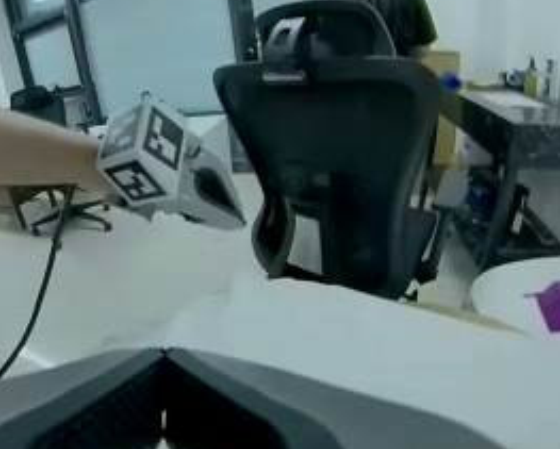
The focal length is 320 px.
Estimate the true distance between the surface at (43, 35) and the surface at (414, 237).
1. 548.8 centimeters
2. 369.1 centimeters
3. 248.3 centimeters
2
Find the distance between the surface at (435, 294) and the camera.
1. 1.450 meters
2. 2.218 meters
1
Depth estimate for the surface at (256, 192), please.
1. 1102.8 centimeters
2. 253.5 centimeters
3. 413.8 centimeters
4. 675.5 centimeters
2
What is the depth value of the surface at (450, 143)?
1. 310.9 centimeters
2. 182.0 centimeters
2
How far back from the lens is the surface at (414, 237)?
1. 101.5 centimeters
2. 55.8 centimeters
1
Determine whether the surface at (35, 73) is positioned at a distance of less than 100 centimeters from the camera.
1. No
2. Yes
1
